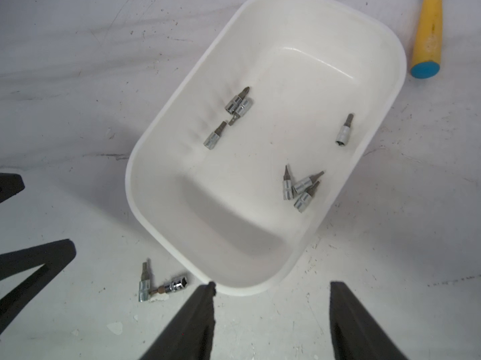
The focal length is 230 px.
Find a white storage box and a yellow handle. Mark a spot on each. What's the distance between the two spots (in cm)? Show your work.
White storage box: pixel (318, 61), depth ≈ 26.0 cm
Yellow handle: pixel (425, 58), depth ≈ 22.5 cm
Difference across the image ≈ 10.0 cm
Depth difference = 26.0 - 22.5 = 3.5 cm
Distance = sqrt(difference across the image^2 + depth difference^2) = sqrt(10.0^2 + 3.5^2) = 10.6 cm
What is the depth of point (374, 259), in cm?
21.0
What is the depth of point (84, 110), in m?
0.30
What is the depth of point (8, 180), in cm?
18.8
